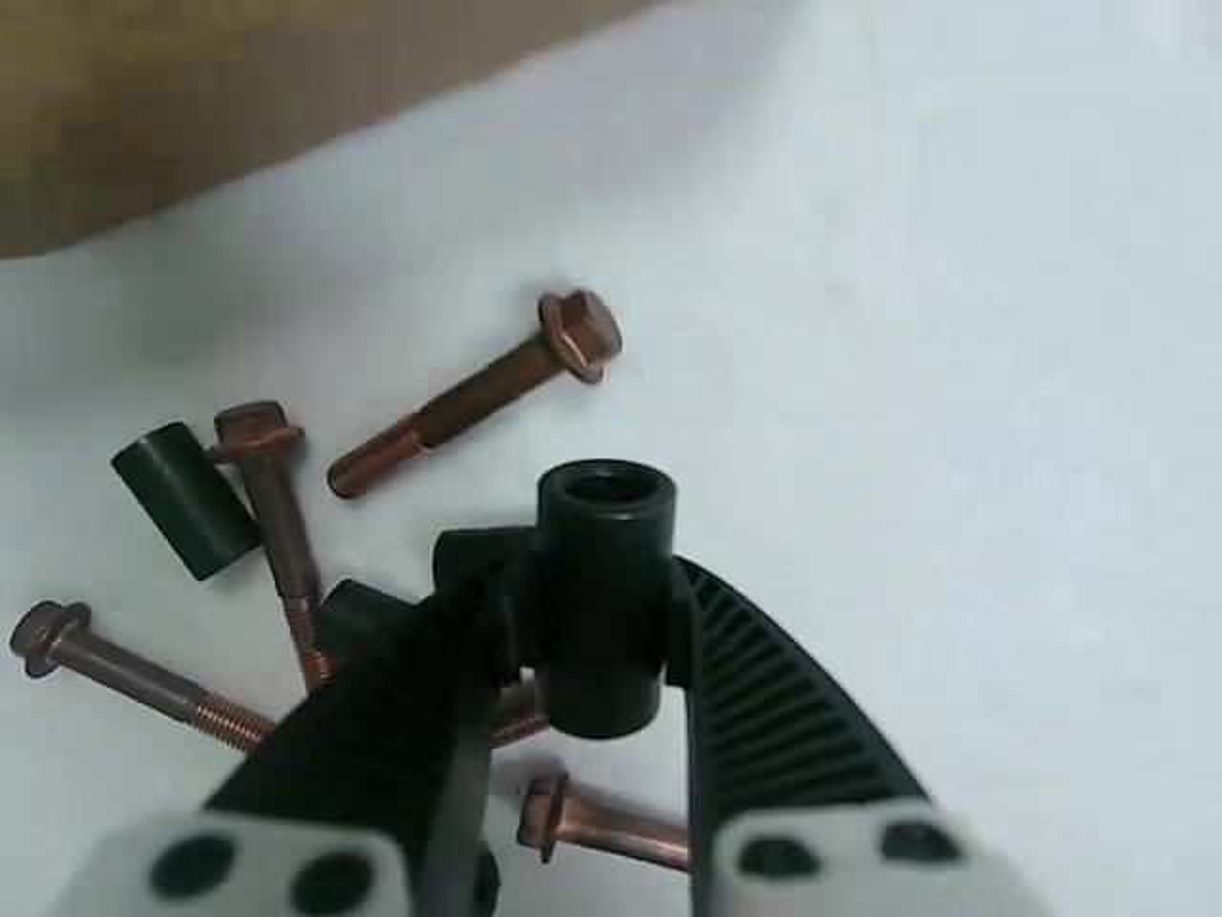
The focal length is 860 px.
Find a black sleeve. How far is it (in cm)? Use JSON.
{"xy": [608, 575], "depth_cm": 12.5}
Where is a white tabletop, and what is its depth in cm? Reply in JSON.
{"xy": [993, 287], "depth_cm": 16.2}
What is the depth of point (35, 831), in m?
0.23
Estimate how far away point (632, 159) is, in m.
0.16
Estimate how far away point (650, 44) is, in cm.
15.7
